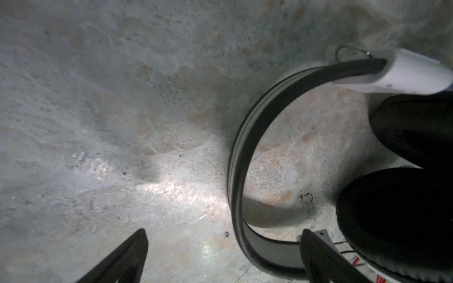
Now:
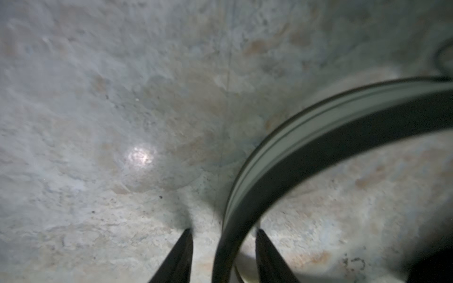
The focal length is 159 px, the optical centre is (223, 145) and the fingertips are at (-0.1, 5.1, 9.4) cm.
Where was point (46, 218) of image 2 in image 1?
[79, 183]
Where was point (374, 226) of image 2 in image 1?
[315, 167]
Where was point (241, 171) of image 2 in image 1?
[236, 132]
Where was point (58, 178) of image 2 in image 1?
[98, 144]
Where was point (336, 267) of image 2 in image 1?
[296, 201]
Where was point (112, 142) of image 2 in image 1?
[148, 112]
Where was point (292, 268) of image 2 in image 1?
[269, 205]
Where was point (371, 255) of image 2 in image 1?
[315, 190]
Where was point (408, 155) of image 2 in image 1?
[327, 118]
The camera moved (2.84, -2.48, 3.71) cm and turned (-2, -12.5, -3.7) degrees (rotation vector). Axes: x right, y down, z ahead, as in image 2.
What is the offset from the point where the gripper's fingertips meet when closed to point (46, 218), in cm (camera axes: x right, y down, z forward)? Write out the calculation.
In image 1: (79, 183)
Lens distortion: small
Without the rotation = (79, 183) rotated by (2, 12.5, 3.7) degrees = (131, 165)
Disparity in x = 131 − 46 = 85 px
Pixels from centre = 131 − 223 = -92 px
Depth = (focal length × move right − pixels from centre × move ahead) / disparity = (159 × 2.84 − (-92) × 3.71) / 85 = (451.56 − (-341.32)) / 85 = 792.88 / 85 = 9.3 cm
Right of the camera ≈ -10.4 cm
Down from the camera ≈ 4.0 cm
From the fingertips = (right, down, depth) − fingertips = (-10.4, 4.0, 9.3) − (-0.1, 5.1, 9.4) = (-10.3, -1.1, -0.1) cm
Between the fingers? no
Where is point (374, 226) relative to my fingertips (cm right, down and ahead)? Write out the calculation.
In image 1: (315, 167)
Lens distortion: small
Without the rotation = (315, 167) rotated by (2, 12.5, 3.7) degrees = (366, 173)
Disparity in y = 173 − 226 = -53 px
Pixels from centre = 173 − 145 = 28 px
Depth = (focal length × move down − pixels from centre × move ahead) / disparity = (159 × (-2.48) − 28 × 3.71) / (-53) = (-394.32 − 103.88) / (-53) = -498.2 / (-53) = 9.4 cm
Right of the camera ≈ 9.0 cm
Down from the camera ≈ 4.5 cm
From the fingertips = (right, down, depth) − fingertips = (9.0, 4.5, 9.4) − (-0.1, 5.1, 9.4) = (9.1, -0.6, 0.0) cm
Between the fingers? no
